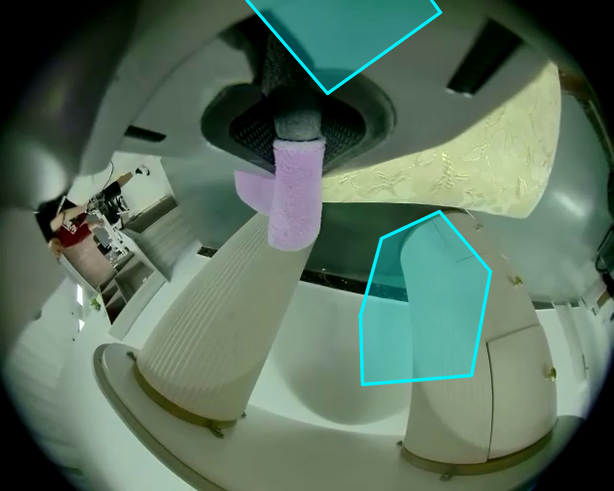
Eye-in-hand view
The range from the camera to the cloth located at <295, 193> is nine centimetres.
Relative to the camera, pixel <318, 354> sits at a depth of fifty-five centimetres.
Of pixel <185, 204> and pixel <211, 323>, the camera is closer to pixel <211, 323>.
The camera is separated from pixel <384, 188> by eleven centimetres.
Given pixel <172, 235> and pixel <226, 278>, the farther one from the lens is pixel <172, 235>.
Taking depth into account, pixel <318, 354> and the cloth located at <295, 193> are sixty-nine centimetres apart.
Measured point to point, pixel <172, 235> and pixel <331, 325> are one hundred thirty-six centimetres apart.
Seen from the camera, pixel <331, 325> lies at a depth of sixty-five centimetres.
